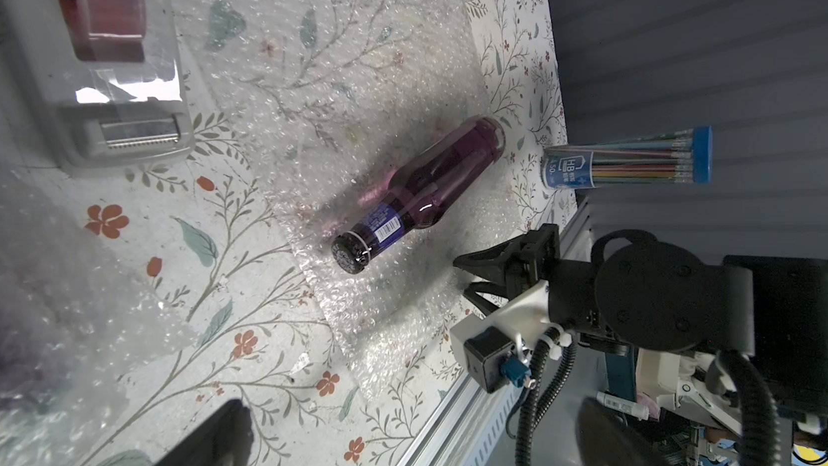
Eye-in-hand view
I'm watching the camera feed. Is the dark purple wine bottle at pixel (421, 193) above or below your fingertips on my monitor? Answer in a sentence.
In the photo, the dark purple wine bottle at pixel (421, 193) is above the fingertips.

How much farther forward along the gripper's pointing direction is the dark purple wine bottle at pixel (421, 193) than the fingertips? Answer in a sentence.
Looking down the gripper's axis, the fingertips are behind the dark purple wine bottle at pixel (421, 193) by 176 mm.

